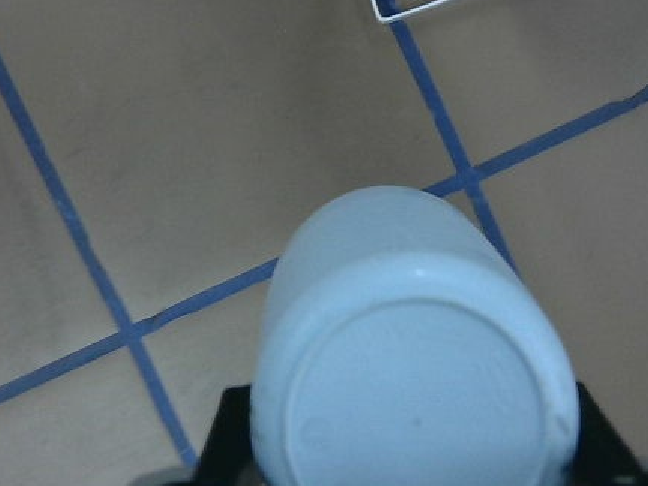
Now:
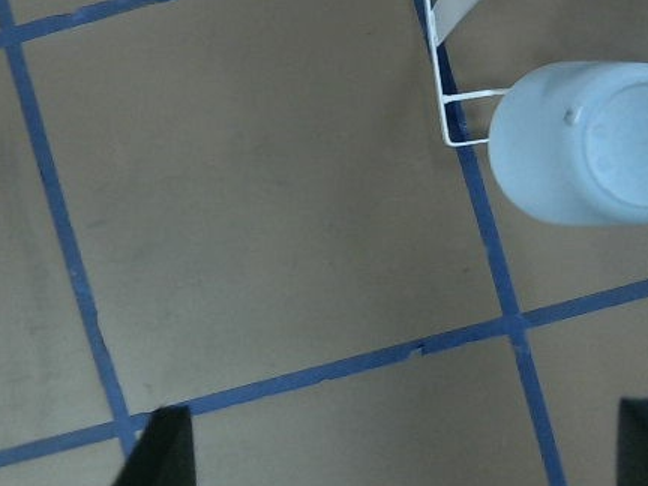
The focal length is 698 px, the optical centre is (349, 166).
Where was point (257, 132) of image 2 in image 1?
[203, 42]
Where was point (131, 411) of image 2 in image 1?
[134, 320]
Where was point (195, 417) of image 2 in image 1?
[195, 314]
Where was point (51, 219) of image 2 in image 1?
[30, 156]
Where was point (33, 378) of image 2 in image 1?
[40, 305]
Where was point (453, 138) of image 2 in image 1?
[384, 14]
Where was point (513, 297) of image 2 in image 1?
[463, 153]
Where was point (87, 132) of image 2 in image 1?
[48, 70]
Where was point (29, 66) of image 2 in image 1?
out of view
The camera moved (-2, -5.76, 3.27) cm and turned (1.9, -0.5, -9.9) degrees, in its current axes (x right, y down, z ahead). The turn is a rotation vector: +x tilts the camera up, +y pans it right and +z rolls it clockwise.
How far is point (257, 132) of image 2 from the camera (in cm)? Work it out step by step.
In image 1: (203, 42)
Lens distortion: small
With the camera's turn undone = (203, 42) rotated by (-1.9, 0.5, 9.9) degrees = (231, 43)
Disparity in y = 43 − 132 = -89 px
Pixels from centre = 43 − 166 = -123 px
Depth = (focal length × move down − pixels from centre × move ahead) ÷ disparity = (698 × (-5.76) − (-123) × 3.27) ÷ (-89) = (-4020.48 − (-402.21)) ÷ (-89) = -3618.27 ÷ (-89) = 40.7 cm
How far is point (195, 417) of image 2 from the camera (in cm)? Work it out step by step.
In image 1: (195, 314)
Lens distortion: small
With the camera's turn undone = (195, 314) rotated by (-1.9, 0.5, 9.9) degrees = (175, 310)
Disparity in y = 310 − 417 = -107 px
Pixels from centre = 310 − 166 = 144 px
Depth = (focal length × move down − pixels from centre × move ahead) ÷ disparity = (698 × (-5.76) − 144 × 3.27) ÷ (-107) = (-4020.48 − 470.88) ÷ (-107) = -4491.36 ÷ (-107) = 42.0 cm
